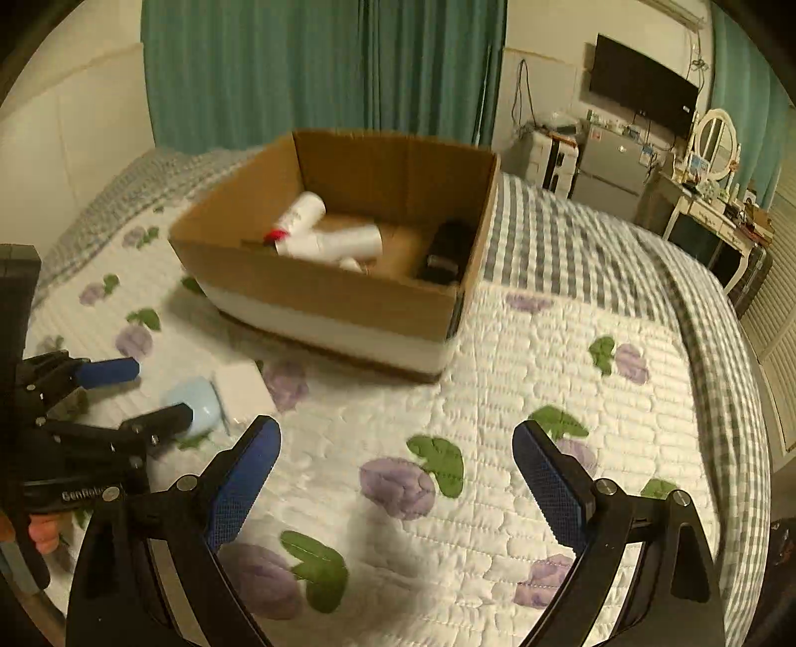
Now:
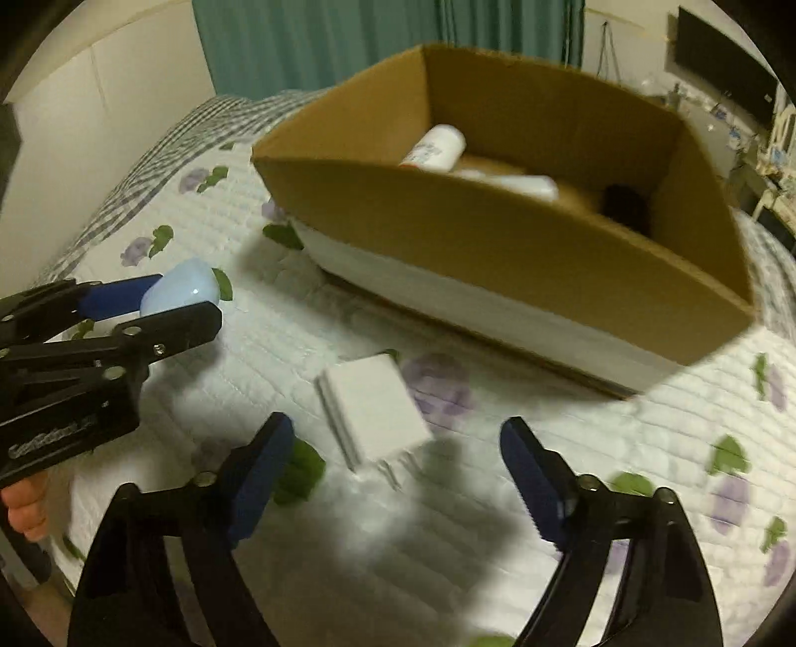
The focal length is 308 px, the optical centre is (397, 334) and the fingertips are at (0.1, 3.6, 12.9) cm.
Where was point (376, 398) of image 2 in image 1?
[244, 389]
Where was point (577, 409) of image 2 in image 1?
[386, 391]
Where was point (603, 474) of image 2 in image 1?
[403, 435]
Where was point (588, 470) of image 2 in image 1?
[387, 432]
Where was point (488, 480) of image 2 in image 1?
[314, 439]
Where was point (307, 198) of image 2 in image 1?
[204, 266]
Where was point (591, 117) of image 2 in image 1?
[418, 170]
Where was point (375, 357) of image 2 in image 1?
[246, 365]
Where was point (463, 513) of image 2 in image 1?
[296, 460]
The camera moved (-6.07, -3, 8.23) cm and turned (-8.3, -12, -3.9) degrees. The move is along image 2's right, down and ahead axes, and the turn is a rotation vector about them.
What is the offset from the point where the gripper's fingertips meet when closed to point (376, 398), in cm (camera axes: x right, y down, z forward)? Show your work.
Same point in image 1: (244, 389)
Lens distortion: too large to triangulate
Depth ≈ 14.8 cm
Right of the camera = (x − centre x) × depth / focal length = (376 − 397) × 14.8 / 308 = -1.0 cm
Down from the camera = (y − centre y) × depth / focal length = (398 − 334) × 14.8 / 308 = 3.1 cm
From the fingertips = (right, down, depth) − fingertips = (-1.0, 3.1, 14.8) − (0.1, 3.6, 12.9) = (-1.1, -0.5, 1.9) cm
Would the fingertips close on that exact spot? no
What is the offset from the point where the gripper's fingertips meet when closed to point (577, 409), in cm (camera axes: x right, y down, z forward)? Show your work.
Same point in image 1: (386, 391)
Lens distortion: too large to triangulate
Depth ≈ 14.3 cm
Right of the camera ≈ 9.8 cm
Down from the camera ≈ 4.1 cm
From the fingertips = (right, down, depth) − fingertips = (9.8, 4.1, 14.3) − (0.1, 3.6, 12.9) = (9.7, 0.5, 1.4) cm
Would the fingertips close on that exact spot? no
